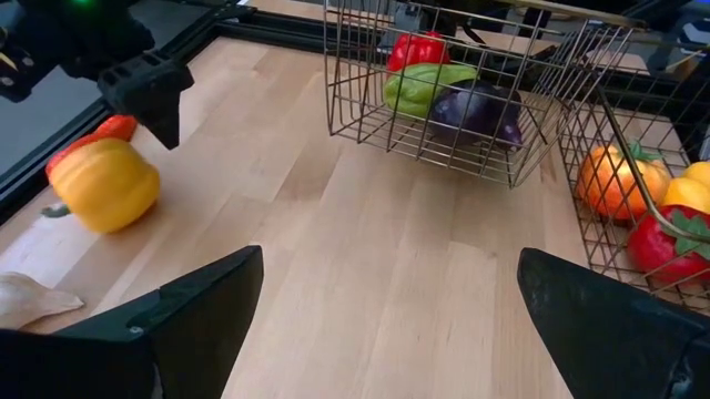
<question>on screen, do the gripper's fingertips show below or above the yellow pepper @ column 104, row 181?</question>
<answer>The gripper's fingertips appear below the yellow pepper @ column 104, row 181 in the camera image.</answer>
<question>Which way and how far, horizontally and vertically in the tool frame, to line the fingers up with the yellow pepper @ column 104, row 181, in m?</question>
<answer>To center the yellow pepper @ column 104, row 181 on the tool axis, the gripper moves 0.236 m left and 0.034 m down.</answer>
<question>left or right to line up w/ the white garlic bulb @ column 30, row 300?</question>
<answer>It's left for the white garlic bulb @ column 30, row 300.</answer>
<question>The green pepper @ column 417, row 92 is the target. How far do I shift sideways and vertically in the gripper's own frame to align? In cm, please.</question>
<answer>In gripper coordinates, pointing the fingers straight at the green pepper @ column 417, row 92 calls for a shift of 4.9 cm right and 3.6 cm up.</answer>
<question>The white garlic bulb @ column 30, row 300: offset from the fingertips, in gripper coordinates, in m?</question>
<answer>You'd move 0.261 m left, 0.108 m down and 0.132 m forward.</answer>
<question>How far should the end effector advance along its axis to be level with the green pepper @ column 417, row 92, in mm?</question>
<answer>Looks like 285 mm.</answer>
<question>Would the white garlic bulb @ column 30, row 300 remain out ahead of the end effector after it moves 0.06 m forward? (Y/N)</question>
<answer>Y</answer>
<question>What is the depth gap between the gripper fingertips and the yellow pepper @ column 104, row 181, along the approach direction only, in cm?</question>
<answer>Approx. 20.6 cm.</answer>
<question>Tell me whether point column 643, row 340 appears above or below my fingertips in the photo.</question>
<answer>Point column 643, row 340 appears below the fingertips in the photo.</answer>
